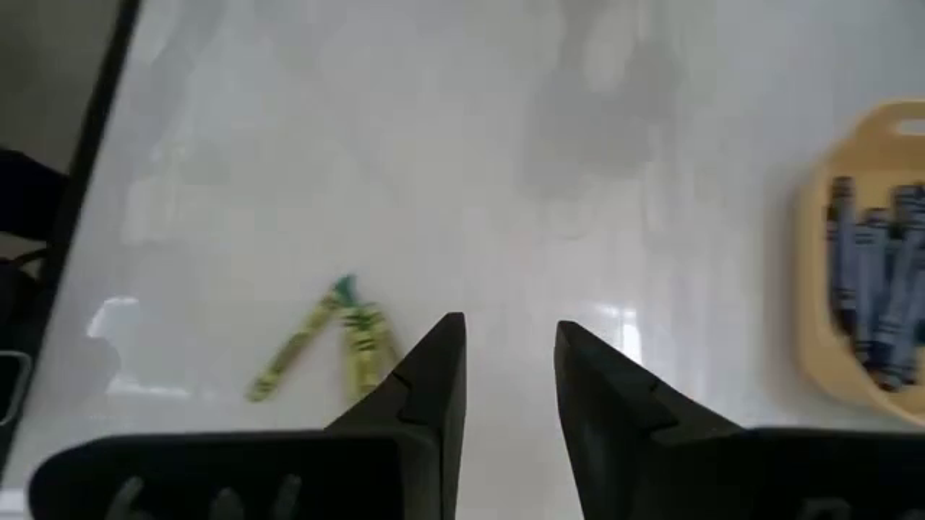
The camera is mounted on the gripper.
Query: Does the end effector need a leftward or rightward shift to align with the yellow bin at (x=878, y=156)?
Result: Hmm, right.
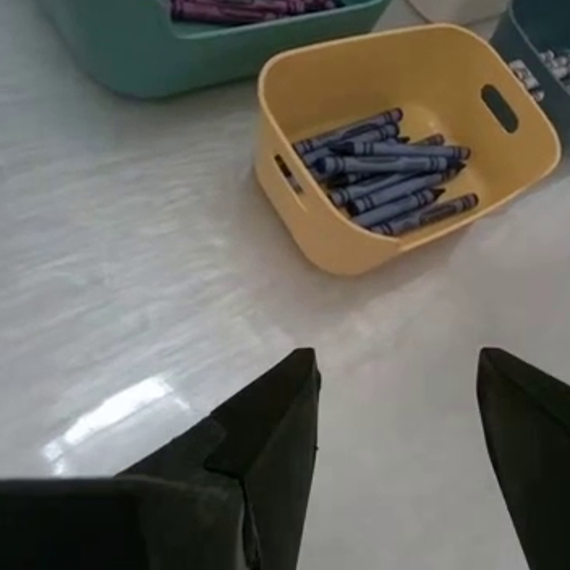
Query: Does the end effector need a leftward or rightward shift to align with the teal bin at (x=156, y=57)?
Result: Hmm, left.
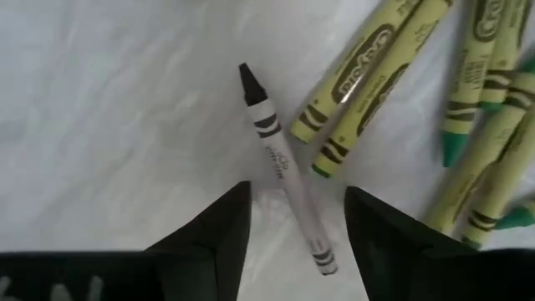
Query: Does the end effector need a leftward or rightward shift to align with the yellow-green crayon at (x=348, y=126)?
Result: Hmm, right.
